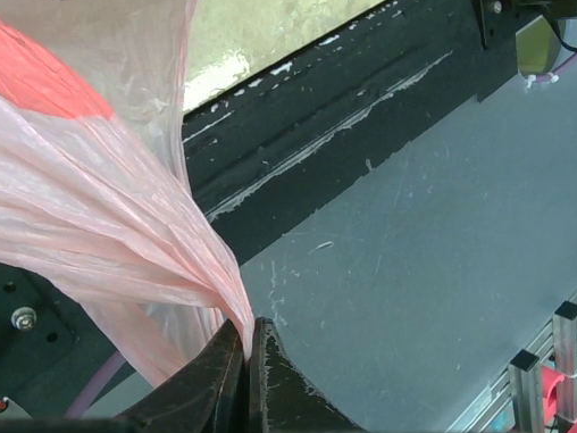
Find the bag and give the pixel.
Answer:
[50, 182]

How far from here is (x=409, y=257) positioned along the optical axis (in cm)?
46.7

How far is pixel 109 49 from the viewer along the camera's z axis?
0.268 metres

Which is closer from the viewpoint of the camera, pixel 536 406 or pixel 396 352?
pixel 396 352

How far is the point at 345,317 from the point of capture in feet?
1.427

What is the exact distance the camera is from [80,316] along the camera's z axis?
0.290 m

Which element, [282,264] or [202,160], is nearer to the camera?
[202,160]

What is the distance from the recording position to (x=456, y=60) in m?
0.435

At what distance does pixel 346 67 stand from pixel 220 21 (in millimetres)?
106

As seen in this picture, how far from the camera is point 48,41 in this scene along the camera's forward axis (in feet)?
0.813

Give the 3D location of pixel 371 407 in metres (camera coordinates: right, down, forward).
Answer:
(0.086, 0.197, 0.496)

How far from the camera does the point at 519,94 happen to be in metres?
0.506

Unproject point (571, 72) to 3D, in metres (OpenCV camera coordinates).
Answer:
(0.315, -0.160, 0.555)

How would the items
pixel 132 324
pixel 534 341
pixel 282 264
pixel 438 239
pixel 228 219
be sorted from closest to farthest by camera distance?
pixel 132 324
pixel 228 219
pixel 282 264
pixel 438 239
pixel 534 341

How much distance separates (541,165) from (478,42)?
198 millimetres

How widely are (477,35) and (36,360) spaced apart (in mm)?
434

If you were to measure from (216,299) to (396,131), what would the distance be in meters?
0.303

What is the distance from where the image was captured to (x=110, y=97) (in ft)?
0.896
